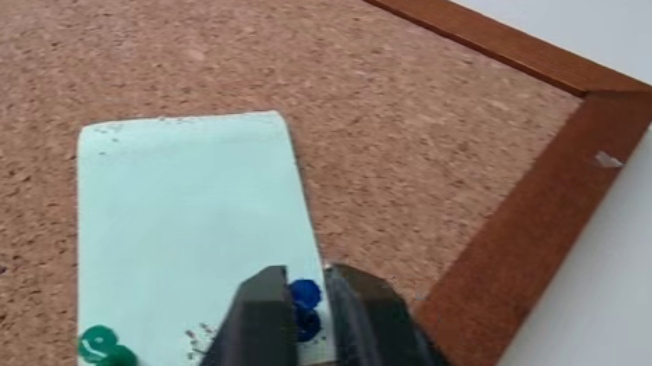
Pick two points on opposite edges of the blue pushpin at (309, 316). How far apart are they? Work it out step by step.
True size ≈ 1.1 cm
Opposite edges: (303, 280), (313, 338)
Size in pixels = √((313 − 303)² + (338 − 280)²) = 59 px
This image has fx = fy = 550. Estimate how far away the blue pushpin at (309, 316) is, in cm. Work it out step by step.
Distance = focal length × true size ÷ size in pixels = 550 × 1.1 ÷ 59 = 10.3 cm
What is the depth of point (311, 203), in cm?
12.9
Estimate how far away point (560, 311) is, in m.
0.12
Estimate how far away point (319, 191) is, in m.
0.13
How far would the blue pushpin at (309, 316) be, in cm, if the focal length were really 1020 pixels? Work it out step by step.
Distance = focal length × true size ÷ size in pixels = 1020 × 1.1 ÷ 59 = 19.0 cm
